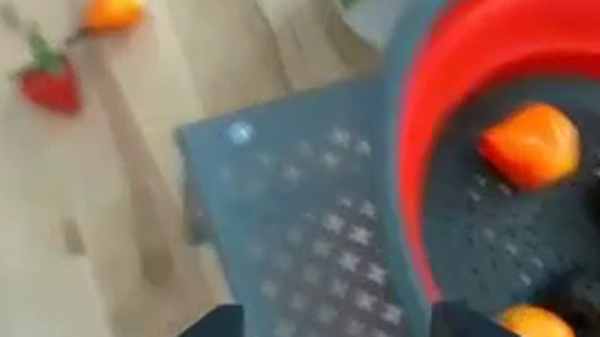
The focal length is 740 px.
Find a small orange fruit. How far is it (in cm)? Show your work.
Pixel: (529, 144)
Opposite edges: (499, 170), (574, 124)
Size in pixels = √((574 − 499)² + (170 − 124)²) = 88 px
Actual size ≈ 3.2 cm
Depth = focal length × actual size ÷ size in pixels = 740 × 3.2 ÷ 88 = 26.9 cm
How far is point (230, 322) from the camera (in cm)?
9.8
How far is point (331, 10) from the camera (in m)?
0.466
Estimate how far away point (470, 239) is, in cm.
27.8
